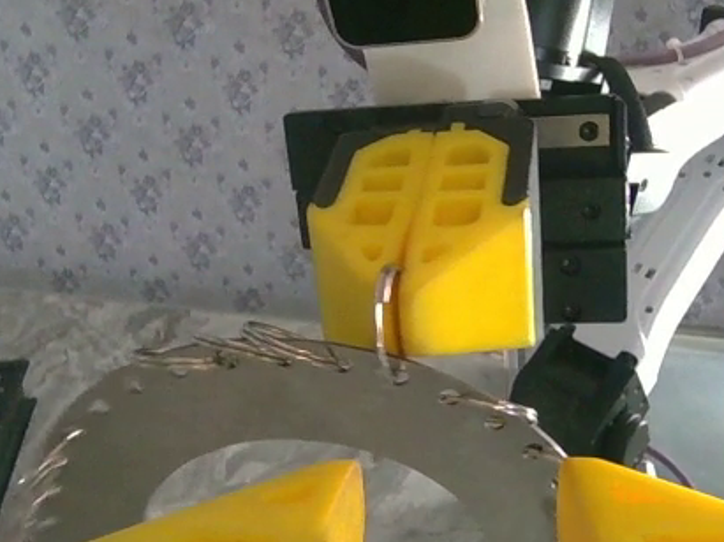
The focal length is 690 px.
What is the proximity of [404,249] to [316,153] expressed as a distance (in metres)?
0.07

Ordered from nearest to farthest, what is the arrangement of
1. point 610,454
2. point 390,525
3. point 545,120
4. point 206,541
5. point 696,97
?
1. point 206,541
2. point 545,120
3. point 696,97
4. point 610,454
5. point 390,525

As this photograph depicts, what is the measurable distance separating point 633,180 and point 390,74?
143 millimetres

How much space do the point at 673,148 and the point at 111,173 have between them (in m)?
0.66

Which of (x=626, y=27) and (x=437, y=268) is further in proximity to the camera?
(x=626, y=27)

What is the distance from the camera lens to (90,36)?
758 millimetres

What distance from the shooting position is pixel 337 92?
731 millimetres

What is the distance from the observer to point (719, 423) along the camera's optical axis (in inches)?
23.95

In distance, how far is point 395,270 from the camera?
0.449 feet

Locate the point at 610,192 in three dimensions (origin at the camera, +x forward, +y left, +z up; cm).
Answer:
(19.2, -7.2, 2.3)

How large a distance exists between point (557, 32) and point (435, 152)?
11.4cm

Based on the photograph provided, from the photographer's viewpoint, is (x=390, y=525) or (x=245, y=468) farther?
(x=245, y=468)

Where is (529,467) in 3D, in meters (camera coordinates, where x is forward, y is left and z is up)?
(0.130, -0.032, -0.037)

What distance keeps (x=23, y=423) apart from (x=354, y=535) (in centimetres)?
59.0

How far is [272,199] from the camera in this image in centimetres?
79.9

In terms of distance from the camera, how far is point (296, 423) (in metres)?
0.14

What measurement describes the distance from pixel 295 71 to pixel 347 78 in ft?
0.18

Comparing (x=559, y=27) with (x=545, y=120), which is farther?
(x=559, y=27)

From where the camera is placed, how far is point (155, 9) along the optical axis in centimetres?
73.2

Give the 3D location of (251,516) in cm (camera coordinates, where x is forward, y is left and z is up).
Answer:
(7.7, 1.2, -2.6)

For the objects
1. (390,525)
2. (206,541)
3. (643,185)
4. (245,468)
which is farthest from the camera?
(245,468)

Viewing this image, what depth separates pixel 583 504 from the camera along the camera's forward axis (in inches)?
2.97

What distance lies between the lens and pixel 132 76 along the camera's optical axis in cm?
76.8
